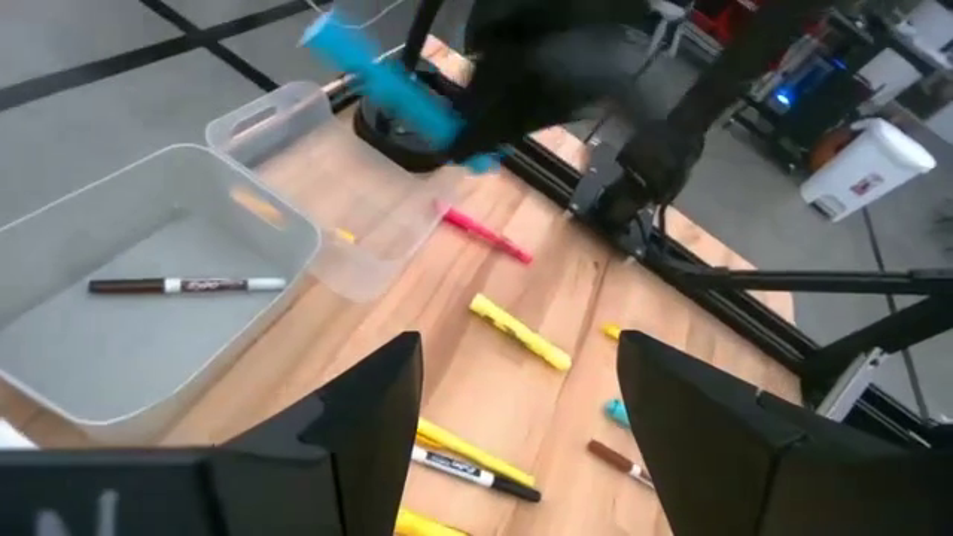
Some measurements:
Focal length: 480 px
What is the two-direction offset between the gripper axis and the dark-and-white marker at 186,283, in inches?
It's 9.7 inches left and 3.3 inches down.

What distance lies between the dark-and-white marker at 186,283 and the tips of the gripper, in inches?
The dark-and-white marker at 186,283 is 14.4 inches away.

